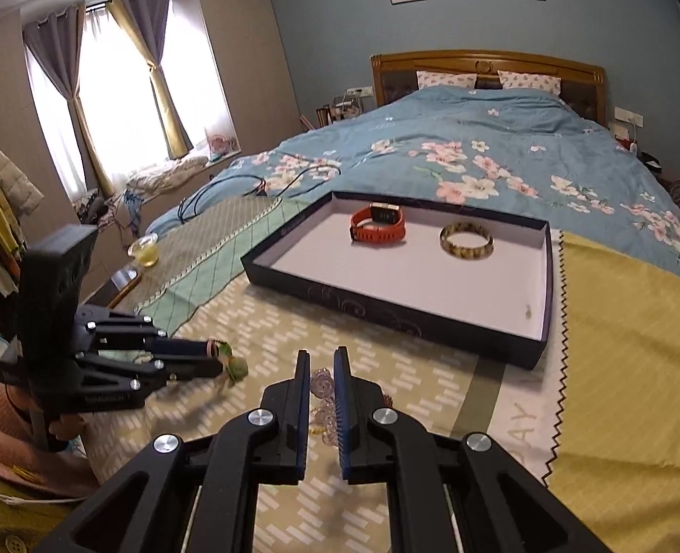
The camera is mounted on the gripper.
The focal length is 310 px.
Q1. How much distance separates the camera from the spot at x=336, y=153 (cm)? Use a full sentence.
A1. The spot at x=336, y=153 is at a depth of 112.9 cm.

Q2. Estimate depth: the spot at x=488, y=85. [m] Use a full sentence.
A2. The camera sees the spot at x=488, y=85 at a depth of 1.592 m.

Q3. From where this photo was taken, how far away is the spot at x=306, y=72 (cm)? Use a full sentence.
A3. The distance from the camera to the spot at x=306, y=72 is 245.3 cm.

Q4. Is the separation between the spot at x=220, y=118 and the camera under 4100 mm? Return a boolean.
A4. true

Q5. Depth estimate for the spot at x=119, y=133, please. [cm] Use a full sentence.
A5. Relative to the camera, the spot at x=119, y=133 sits at a depth of 175.5 cm.

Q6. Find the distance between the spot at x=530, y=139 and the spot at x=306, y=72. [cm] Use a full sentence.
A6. The distance from the spot at x=530, y=139 to the spot at x=306, y=72 is 231.6 cm.

